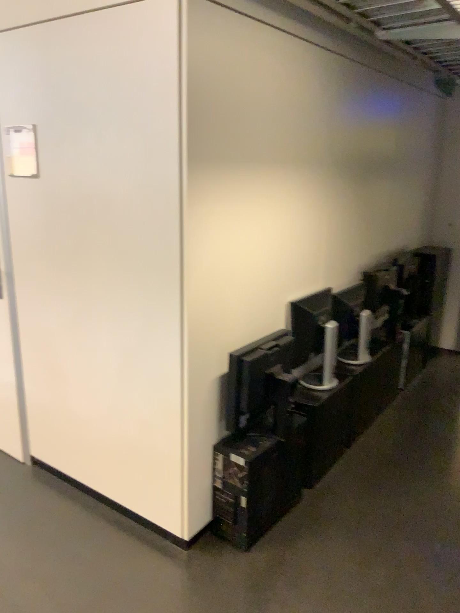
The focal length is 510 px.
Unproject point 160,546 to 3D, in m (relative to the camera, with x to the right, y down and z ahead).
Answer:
(-0.29, 1.04, 2.15)

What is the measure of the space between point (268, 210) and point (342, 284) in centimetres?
101

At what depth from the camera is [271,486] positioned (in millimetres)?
2273

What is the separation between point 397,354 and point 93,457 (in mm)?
1939

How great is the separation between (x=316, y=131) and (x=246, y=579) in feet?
6.51

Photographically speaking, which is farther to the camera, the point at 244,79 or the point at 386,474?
the point at 386,474

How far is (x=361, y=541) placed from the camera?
2.21 meters

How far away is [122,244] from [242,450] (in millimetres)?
967

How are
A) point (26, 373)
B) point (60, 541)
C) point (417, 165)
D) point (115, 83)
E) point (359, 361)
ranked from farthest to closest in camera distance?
point (417, 165), point (359, 361), point (26, 373), point (60, 541), point (115, 83)

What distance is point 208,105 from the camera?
1804 mm

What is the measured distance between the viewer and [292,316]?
7.95ft

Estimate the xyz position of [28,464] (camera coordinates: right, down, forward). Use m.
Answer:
(-1.07, 0.88, 2.73)

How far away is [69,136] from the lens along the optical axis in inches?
80.0

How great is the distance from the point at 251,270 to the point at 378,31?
1261mm

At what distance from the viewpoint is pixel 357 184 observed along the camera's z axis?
3.02m

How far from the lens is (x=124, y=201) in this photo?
6.31ft

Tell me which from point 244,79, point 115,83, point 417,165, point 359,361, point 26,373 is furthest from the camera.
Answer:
point 417,165

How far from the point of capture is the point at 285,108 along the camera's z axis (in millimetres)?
2215

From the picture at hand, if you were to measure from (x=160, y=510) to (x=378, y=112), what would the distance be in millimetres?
2490

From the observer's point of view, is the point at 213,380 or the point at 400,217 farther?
the point at 400,217

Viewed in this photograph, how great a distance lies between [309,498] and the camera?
250 cm

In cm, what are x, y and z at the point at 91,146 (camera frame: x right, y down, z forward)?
(-53, -59, 197)

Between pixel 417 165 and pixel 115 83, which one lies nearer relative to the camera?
pixel 115 83
